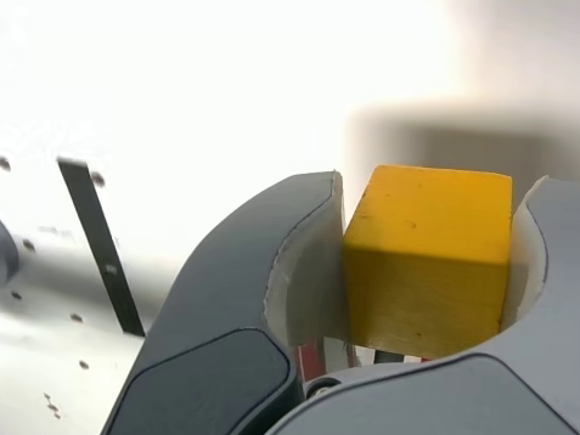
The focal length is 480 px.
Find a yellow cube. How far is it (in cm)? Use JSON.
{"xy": [427, 235], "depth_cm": 11.3}
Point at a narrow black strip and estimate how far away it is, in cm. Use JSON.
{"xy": [75, 174], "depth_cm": 26.9}
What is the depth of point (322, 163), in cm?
22.3
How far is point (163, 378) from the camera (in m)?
0.070
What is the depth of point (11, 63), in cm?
23.5
